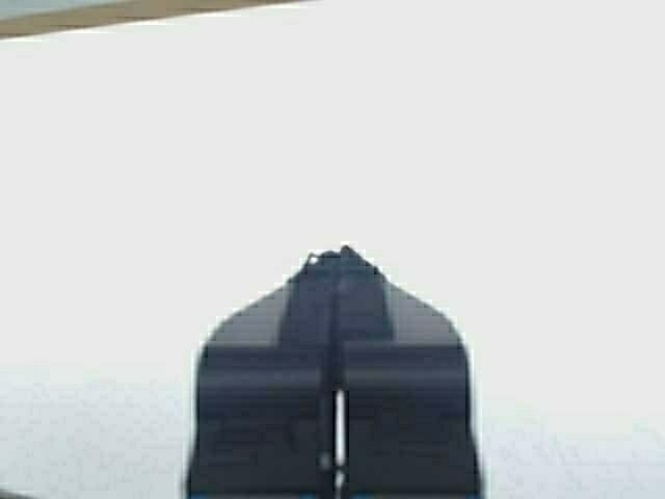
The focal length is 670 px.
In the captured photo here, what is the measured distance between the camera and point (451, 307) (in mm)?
535

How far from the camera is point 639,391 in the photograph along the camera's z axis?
1.486 feet

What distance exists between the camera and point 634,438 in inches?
17.12

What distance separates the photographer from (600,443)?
1.440ft

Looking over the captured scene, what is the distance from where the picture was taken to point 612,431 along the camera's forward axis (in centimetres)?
44.1
